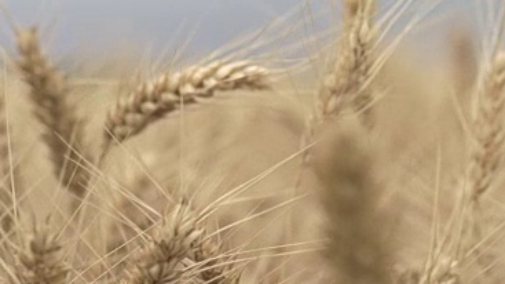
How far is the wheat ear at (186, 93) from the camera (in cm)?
125.3
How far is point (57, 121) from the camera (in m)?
1.261
